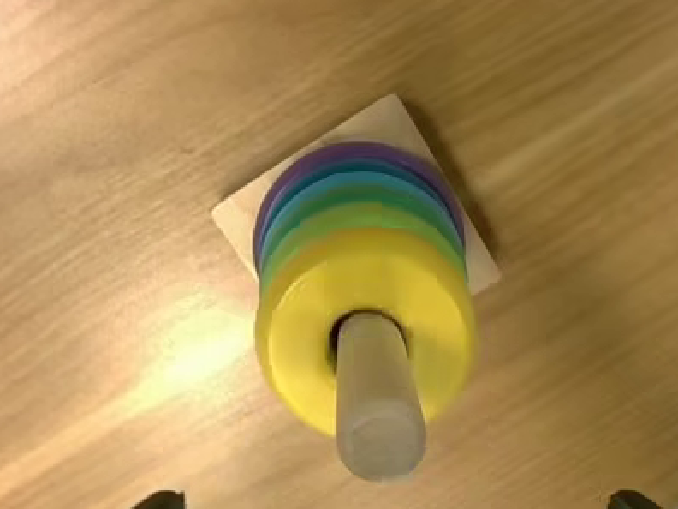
[INFO] the peg camera depth (centimeters): 11
